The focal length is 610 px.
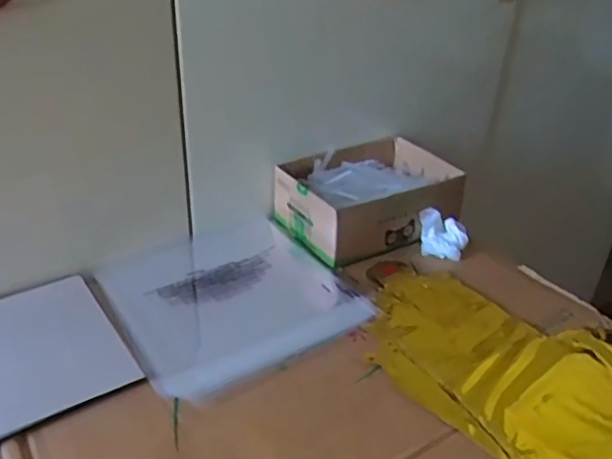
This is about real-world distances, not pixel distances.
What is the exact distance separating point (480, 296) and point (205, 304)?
10.72 inches

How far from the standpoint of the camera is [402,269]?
25.57 inches

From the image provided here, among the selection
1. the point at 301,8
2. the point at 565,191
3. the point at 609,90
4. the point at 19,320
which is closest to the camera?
the point at 19,320

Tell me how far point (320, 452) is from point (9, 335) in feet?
0.977

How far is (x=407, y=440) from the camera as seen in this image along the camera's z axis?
1.507ft

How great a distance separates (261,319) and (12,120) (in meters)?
0.367

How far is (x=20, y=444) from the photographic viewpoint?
1.475ft

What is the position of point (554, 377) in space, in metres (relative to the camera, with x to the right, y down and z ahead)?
(0.203, 0.121, 0.500)

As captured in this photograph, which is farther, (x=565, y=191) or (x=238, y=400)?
(x=565, y=191)

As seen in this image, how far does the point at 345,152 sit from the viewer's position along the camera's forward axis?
0.751 meters

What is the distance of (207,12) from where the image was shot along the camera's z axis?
2.275ft

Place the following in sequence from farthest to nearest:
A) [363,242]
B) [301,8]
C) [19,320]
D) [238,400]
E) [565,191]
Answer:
[565,191], [301,8], [363,242], [19,320], [238,400]

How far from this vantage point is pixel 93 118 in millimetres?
715

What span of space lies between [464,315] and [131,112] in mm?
443

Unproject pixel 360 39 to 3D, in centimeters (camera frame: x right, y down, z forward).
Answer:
(6.9, -23.8, 76.9)

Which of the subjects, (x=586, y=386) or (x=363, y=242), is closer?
(x=586, y=386)

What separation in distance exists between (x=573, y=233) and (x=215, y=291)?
975 millimetres

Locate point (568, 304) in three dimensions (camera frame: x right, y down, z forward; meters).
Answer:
(0.267, 0.077, 0.623)

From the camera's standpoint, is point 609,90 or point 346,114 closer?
point 346,114

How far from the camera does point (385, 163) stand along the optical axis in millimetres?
785

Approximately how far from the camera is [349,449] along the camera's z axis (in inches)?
17.72

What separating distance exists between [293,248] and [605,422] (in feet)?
1.126

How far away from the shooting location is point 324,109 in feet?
2.587
